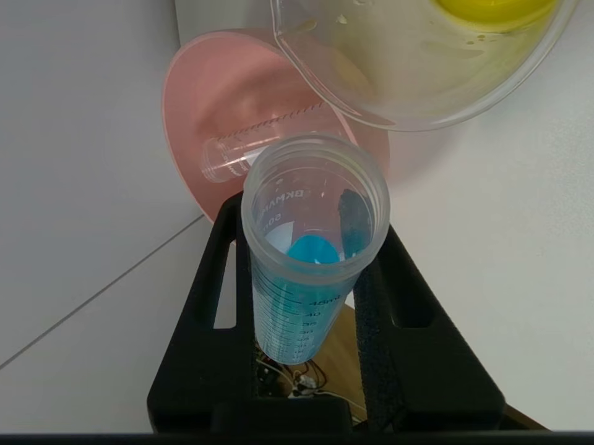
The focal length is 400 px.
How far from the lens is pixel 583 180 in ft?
0.667

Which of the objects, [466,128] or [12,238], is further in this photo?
[12,238]

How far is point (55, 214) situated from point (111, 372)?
217 mm

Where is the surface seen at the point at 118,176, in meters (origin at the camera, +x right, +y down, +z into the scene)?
(-0.146, -0.038, 0.314)

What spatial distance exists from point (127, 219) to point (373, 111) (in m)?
0.282

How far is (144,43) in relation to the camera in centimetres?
28.0

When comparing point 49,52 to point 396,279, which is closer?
point 396,279

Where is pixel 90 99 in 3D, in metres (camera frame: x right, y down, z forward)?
(-0.142, -0.085, 0.263)

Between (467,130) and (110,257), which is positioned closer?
(467,130)

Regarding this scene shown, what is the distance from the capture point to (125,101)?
0.946 ft

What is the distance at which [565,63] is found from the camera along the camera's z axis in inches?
7.13

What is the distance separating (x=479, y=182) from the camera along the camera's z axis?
0.768 ft

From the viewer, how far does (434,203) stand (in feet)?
0.849

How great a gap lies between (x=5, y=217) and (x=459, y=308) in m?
0.320

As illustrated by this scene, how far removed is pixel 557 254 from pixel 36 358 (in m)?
0.390

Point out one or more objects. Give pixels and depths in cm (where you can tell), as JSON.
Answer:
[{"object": "empty tube", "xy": [251, 145]}, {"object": "pink bowl", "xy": [219, 93], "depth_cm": 25.4}]

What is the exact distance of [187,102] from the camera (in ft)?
0.815

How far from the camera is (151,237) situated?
382 mm
